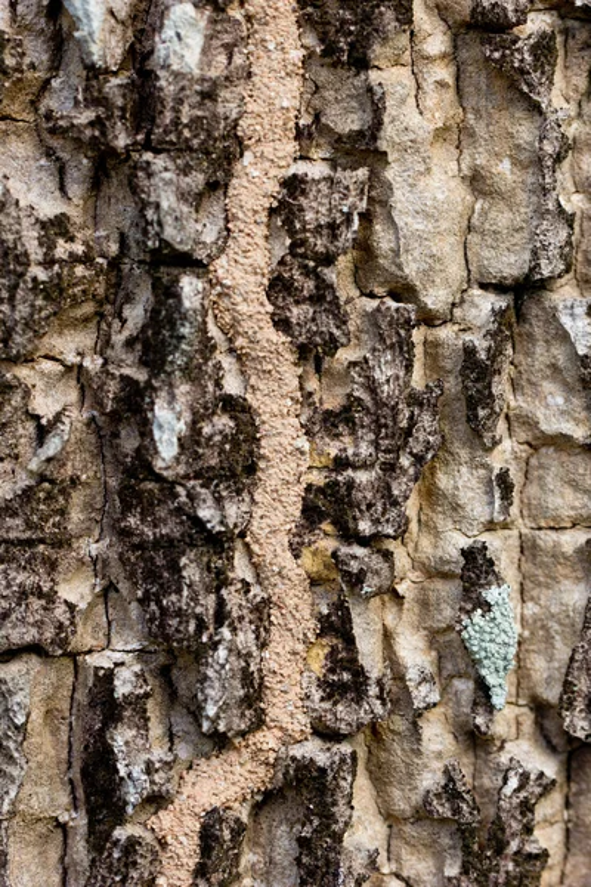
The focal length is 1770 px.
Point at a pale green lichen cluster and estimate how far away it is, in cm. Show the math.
Pixel: (492, 642)
Edge pixels: (492, 589), (494, 707)
Size in pixels = sqrt((494 - 492)**2 + (707 - 589)**2) = 118 px
Actual size ~ 2.2 cm
Depth = focal length * actual size / size in pixels = 1770 * 2.2 / 118 = 33.0 cm
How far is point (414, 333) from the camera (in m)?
0.322
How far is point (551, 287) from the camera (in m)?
0.329
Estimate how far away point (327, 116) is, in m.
0.310
